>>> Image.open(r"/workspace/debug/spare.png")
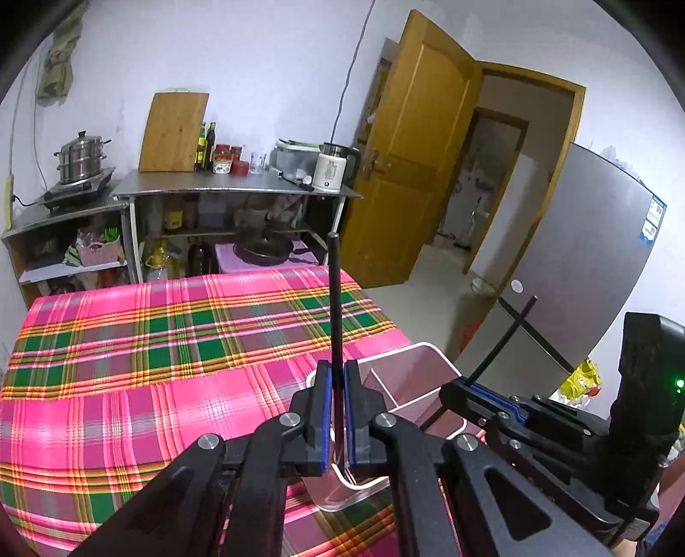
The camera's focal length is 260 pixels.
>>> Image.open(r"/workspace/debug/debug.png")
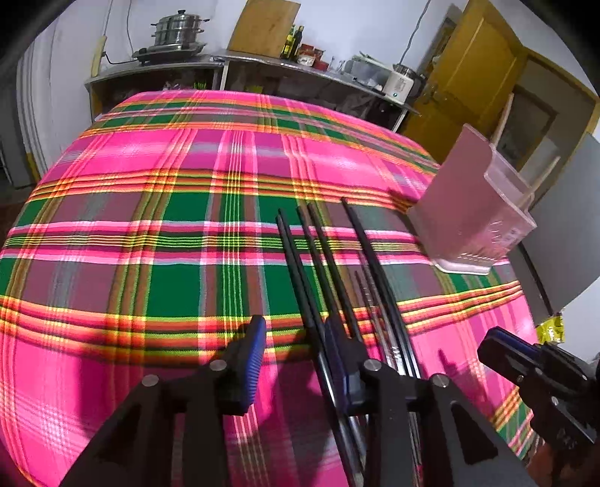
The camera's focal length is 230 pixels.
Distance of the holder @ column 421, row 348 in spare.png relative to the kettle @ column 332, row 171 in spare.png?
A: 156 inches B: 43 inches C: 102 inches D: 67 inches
B: 43 inches
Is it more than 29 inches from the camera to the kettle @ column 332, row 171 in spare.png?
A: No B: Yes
B: Yes
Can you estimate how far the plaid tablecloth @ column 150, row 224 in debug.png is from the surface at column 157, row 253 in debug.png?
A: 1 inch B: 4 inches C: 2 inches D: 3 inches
A: 1 inch
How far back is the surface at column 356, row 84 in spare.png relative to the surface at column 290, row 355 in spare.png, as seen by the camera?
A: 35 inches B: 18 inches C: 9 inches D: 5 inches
A: 35 inches
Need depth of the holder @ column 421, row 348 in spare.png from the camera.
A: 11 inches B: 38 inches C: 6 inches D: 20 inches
A: 11 inches
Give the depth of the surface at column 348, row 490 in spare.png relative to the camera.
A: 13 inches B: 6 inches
B: 6 inches
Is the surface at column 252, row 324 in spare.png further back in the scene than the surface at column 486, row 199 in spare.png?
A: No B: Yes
A: No
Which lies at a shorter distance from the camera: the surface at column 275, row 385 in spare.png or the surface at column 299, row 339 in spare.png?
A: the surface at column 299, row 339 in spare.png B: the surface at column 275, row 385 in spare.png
B: the surface at column 275, row 385 in spare.png
